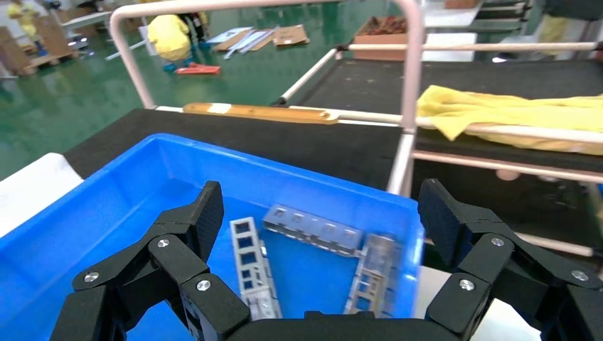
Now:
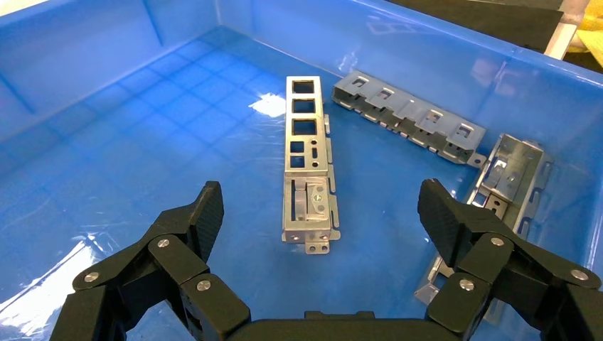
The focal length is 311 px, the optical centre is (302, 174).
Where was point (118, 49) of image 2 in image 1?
[99, 219]
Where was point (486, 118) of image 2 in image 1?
[361, 224]
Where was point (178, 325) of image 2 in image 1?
out of view
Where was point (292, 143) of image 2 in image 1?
[242, 272]
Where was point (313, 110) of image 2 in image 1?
[252, 244]
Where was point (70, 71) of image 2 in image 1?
[65, 246]
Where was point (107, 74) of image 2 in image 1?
[92, 239]
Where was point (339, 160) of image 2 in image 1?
[275, 271]
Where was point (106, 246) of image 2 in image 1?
out of view
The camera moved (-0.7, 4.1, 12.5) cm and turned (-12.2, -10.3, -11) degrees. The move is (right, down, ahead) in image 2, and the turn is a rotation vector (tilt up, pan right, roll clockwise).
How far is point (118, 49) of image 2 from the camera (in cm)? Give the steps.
In image 1: (99, 219)
Lens distortion: small
With the camera's turn undone = (99, 219) rotated by (12.2, 10.3, 11) degrees = (172, 121)
Disparity in y = 121 - 49 = 72 px
Pixels from centre = 121 - 174 = -53 px
Depth = (focal length × move down - pixels from centre × move ahead) / disparity = (311 × 4.1 - (-53) × 12.5) / 72 = (1275.1 - (-662.5)) / 72 = 1937.6 / 72 = 26.9 cm
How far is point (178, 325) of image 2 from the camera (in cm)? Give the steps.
In image 1: out of view, so can't triangulate
Estimated depth ≈ 15.8 cm
